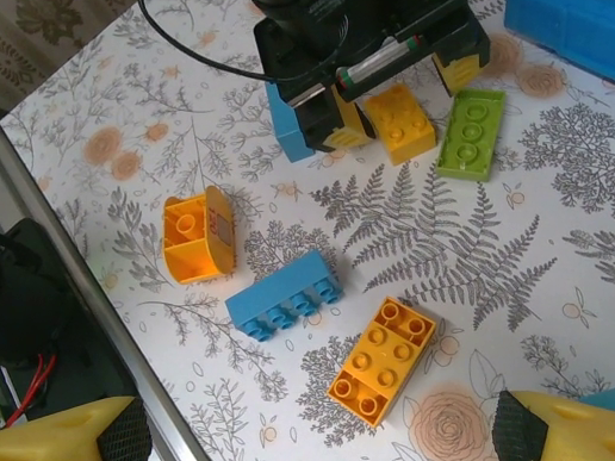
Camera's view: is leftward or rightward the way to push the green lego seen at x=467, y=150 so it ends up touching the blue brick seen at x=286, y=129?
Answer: leftward
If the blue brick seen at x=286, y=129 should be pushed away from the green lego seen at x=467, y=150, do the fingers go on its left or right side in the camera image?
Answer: right
